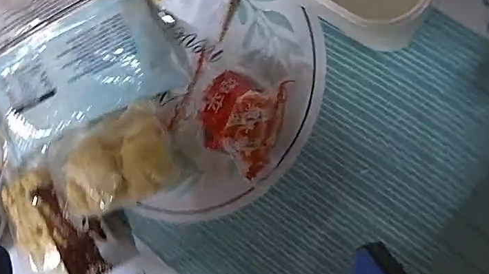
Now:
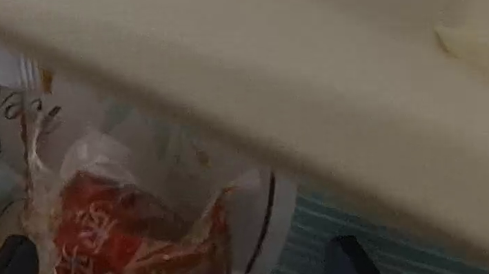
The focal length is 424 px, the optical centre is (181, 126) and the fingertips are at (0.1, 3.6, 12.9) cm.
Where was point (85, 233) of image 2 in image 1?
[223, 88]
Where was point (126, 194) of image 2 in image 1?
[246, 77]
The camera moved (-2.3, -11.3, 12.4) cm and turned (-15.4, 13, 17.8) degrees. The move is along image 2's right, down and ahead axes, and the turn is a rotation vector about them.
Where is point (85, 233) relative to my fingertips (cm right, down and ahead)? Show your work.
Match in image 1: (223, 88)
Lens distortion: small
Corrected for the turn = (223, 88) rotated by (15.4, -13, -17.8) degrees = (94, -29)
Disparity in y = -29 − 233 = -262 px
Pixels from centre = -29 − 126 = -155 px
Depth = (focal length × move down − pixels from centre × move ahead) ÷ disparity = (424 × (-11.3) − (-155) × 12.4) ÷ (-262) = (-4791.2 − (-1922)) ÷ (-262) = -2869.2 ÷ (-262) = 11.0 cm
Right of the camera ≈ -2.6 cm
Down from the camera ≈ 2.9 cm
Offset = (right, down, depth) − fingertips = (-2.6, 2.9, 11.0) − (0.1, 3.6, 12.9) = (-2.7, -0.7, -1.9) cm
Between the fingers? maybe
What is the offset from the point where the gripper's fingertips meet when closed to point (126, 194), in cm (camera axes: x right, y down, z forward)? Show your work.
Match in image 1: (246, 77)
Lens distortion: small
Corrected for the turn = (246, 77) rotated by (15.4, -13, -17.8) degrees = (113, -47)
Disparity in y = -47 − 194 = -241 px
Pixels from centre = -47 − 126 = -173 px
Depth = (focal length × move down − pixels from centre × move ahead) ÷ disparity = (424 × (-11.3) − (-173) × 12.4) ÷ (-241) = (-4791.2 − (-2145.2)) ÷ (-241) = -2646 ÷ (-241) = 11.0 cm
Right of the camera = (x − centre x) × depth ÷ focal length = (126 − 181) × 11.0 ÷ 424 = -1.4 cm
Down from the camera = (y − centre y) × depth ÷ focal length = (194 − 126) × 11.0 ÷ 424 = 1.8 cm
Offset = (right, down, depth) − fingertips = (-1.4, 1.8, 11.0) − (0.1, 3.6, 12.9) = (-1.5, -1.8, -1.9) cm
Between the fingers? no
